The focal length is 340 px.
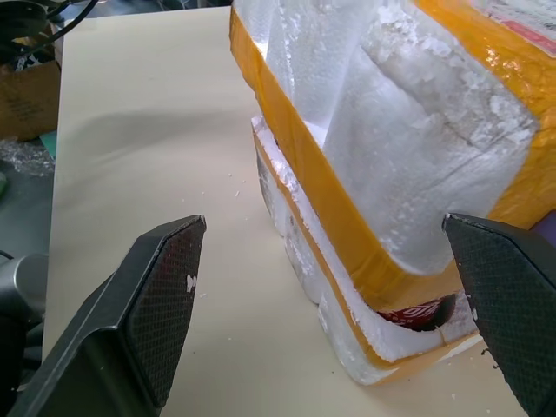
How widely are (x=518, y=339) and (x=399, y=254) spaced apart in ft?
0.137

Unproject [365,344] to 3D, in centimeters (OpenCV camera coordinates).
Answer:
(5.5, 8.3, 20.8)

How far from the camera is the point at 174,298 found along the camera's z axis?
0.076m

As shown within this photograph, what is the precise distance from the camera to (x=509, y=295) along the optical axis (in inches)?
2.87

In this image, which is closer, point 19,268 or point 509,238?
point 509,238

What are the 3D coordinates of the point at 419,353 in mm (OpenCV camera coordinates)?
(86, 86, 202)

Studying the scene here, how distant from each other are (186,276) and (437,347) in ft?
0.603

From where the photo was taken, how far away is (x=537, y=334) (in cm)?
6.6

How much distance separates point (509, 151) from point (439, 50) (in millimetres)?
31

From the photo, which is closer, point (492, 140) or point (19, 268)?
point (492, 140)

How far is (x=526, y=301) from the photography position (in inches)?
2.68

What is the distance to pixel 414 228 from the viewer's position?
103mm

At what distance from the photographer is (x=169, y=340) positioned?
73 millimetres

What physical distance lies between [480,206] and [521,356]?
0.126ft

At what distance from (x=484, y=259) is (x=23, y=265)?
535mm

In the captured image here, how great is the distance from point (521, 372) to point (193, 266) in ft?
0.253

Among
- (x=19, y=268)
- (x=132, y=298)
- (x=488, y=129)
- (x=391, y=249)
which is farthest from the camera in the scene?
(x=19, y=268)

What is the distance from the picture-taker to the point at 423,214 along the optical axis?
0.325ft

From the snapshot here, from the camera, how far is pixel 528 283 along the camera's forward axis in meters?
0.067

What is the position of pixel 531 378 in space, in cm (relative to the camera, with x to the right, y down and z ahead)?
(5.1, 3.4, 6.7)

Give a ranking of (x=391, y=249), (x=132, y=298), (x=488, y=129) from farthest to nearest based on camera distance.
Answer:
(x=391, y=249) > (x=488, y=129) > (x=132, y=298)

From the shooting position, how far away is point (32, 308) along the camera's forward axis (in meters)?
0.445

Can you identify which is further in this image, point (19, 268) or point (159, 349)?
point (19, 268)
